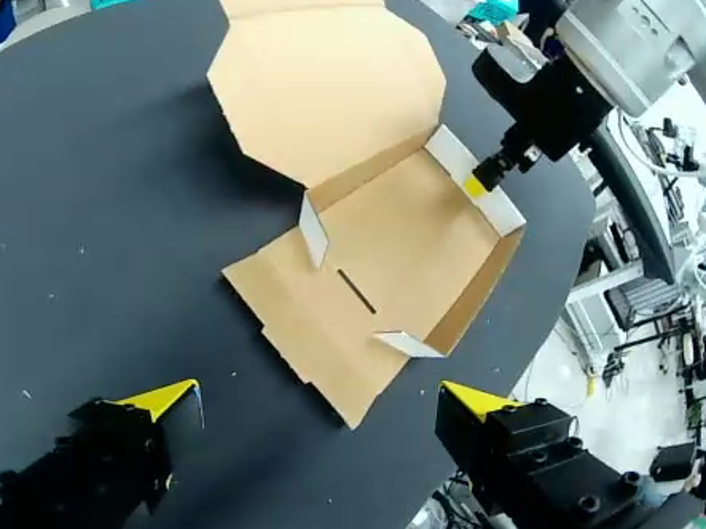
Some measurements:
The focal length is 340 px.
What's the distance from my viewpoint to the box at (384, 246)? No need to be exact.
Approximately 284 mm.

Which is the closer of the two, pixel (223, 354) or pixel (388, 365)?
Pixel (223, 354).

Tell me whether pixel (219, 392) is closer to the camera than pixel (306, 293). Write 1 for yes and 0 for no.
1

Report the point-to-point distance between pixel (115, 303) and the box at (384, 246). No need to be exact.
Approximately 214 mm.

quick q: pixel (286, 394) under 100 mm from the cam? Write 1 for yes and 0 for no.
0

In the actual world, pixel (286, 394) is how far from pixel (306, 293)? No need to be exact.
Approximately 73 mm.

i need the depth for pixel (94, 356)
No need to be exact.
Approximately 164 mm.

